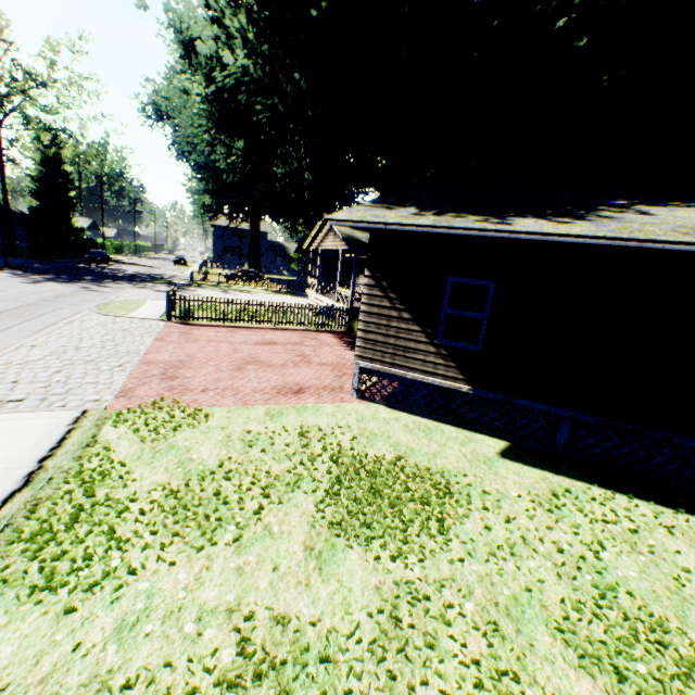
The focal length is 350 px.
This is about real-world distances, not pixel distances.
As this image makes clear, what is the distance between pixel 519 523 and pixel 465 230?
512 centimetres

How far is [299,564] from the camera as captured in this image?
417 centimetres

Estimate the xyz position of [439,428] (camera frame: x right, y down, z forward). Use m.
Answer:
(2.21, 1.95, 8.37)

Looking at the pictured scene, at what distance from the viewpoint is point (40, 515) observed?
433 centimetres

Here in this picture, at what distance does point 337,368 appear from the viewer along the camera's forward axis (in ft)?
39.7

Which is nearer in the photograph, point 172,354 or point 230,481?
point 230,481

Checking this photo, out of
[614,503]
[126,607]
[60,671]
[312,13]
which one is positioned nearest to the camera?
[60,671]

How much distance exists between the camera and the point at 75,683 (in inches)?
110

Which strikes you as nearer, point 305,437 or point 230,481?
point 230,481

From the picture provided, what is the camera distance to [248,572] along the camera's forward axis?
397cm

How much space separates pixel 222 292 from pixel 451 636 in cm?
2981

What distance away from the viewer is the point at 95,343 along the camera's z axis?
37.4ft

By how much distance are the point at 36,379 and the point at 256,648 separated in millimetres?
8397

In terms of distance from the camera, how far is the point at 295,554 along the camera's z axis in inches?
169

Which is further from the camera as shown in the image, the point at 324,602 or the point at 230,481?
the point at 230,481

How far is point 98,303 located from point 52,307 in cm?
238

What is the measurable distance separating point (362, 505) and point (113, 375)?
7619 millimetres

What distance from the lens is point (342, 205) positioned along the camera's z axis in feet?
164

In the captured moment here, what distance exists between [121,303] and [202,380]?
503 inches

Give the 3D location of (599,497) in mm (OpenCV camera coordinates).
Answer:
(4507, 2685, 6203)

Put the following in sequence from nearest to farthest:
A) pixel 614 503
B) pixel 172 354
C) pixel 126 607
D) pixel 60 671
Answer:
pixel 60 671, pixel 126 607, pixel 614 503, pixel 172 354

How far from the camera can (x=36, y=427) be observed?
6.17 m

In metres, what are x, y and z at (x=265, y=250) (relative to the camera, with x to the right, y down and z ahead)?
(-16.37, -19.40, 69.38)
